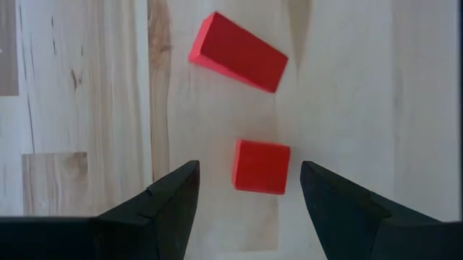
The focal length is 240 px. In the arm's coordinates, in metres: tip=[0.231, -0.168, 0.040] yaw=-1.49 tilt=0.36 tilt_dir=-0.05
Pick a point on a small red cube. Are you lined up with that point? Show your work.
Small red cube: pixel (261, 167)
Spot straight below the gripper: (247, 164)
Gap right in the picture ≈ 0.008 m
Gap up in the picture ≈ -0.002 m
Picture right, in the arm's axes = (cos(yaw), sin(yaw)) = (cos(-1.49), sin(-1.49)) = (0.081, -0.997)
Picture up, in the arm's axes = (-sin(yaw), cos(yaw)) = (0.997, 0.081)
Move = gap right × picture right + gap up × picture up = 0.008 × (0.081, -0.997) + (-0.002) × (0.997, 0.081) = (-0.001, -0.008) m
New position = tip + move = (0.231, -0.168) + (-0.001, -0.008) = (0.230, -0.176) m
Distance to move = √((-0.001)² + (-0.008)²) = 0.008 m
Lined up (within 0.02 m)? 0.008 < 0.02, so yes
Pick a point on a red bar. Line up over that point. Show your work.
Red bar: pixel (239, 53)
Spot straight below the gripper: (247, 164)
Gap right in the picture ≈ -0.004 m
Gap up in the picture ≈ 0.073 m
Picture right, in the arm's axes = (cos(yaw), sin(yaw)) = (cos(-1.49), sin(-1.49)) = (0.081, -0.997)
Picture up, in the arm's axes = (-sin(yaw), cos(yaw)) = (0.997, 0.081)
Move = gap right × picture right + gap up × picture up = -0.004 × (0.081, -0.997) + 0.073 × (0.997, 0.081) = (0.072, 0.010) m
New position = tip + move = (0.231, -0.168) + (0.072, 0.010) = (0.303, -0.158) m
Distance to move = √(0.072² + 0.010²) = 0.073 m
Lined up to begin with (within 0.02 m)? 0.073 ≥ 0.02, so no
